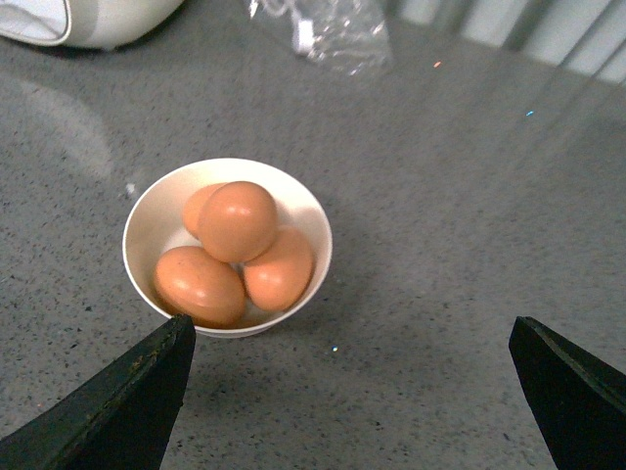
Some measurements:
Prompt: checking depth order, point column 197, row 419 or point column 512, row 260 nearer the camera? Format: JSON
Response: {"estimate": "point column 197, row 419"}

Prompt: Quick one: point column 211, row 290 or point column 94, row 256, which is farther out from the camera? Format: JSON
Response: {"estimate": "point column 94, row 256"}

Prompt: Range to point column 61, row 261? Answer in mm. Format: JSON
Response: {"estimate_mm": 248}

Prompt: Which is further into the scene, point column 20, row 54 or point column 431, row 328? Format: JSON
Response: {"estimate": "point column 20, row 54"}

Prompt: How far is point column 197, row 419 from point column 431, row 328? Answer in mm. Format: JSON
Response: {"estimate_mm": 159}

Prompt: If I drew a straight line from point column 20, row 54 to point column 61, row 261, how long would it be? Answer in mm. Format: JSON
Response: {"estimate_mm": 229}

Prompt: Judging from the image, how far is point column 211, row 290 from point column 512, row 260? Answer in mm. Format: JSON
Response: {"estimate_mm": 238}

